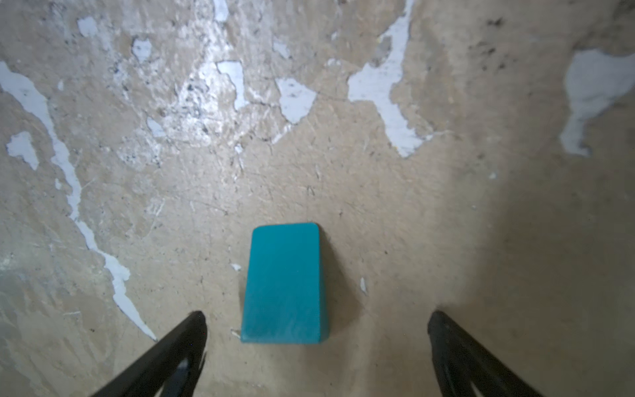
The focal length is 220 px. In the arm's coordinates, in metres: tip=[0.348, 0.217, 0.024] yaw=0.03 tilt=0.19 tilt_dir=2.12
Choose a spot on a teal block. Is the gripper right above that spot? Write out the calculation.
Teal block: pixel (285, 316)
Spot straight below the gripper: (317, 301)
Gap right in the picture ≈ -0.010 m
Gap up in the picture ≈ 0.011 m, ignoring height (the point only appears below the landing spot because of the viewpoint)
Picture right, in the arm's axes = (cos(yaw), sin(yaw)) = (cos(0.03), sin(0.03)) = (1.000, 0.030)
Picture up, in the arm's axes = (-sin(yaw), cos(yaw)) = (-0.030, 1.000)
Move = gap right × picture right + gap up × picture up = -0.010 × (1.000, 0.030) + 0.011 × (-0.030, 1.000) = (-0.010, 0.011) m
Target = tip + move = (0.348, 0.217) + (-0.010, 0.011) = (0.338, 0.228) m
Length of the move = √((-0.010)² + 0.011²) = 0.015 m
Lined up (within 0.02 m)? 0.015 < 0.02, so yes
